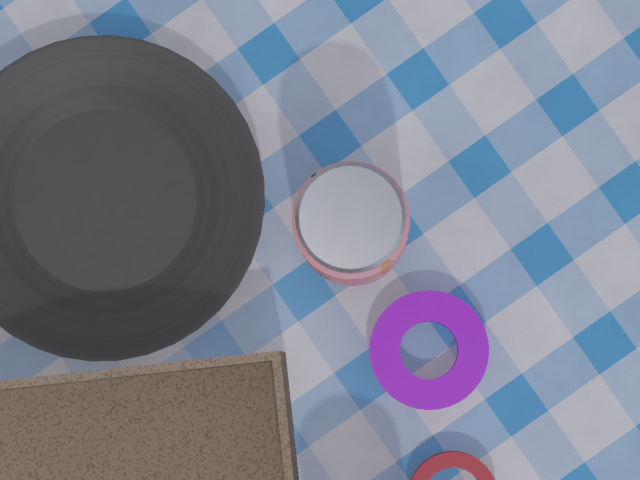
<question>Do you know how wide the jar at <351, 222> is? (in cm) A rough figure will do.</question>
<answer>6 centimeters</answer>
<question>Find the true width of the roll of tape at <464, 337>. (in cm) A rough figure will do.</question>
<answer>7 centimeters</answer>
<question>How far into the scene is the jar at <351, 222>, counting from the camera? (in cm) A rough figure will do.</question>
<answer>118 centimeters</answer>
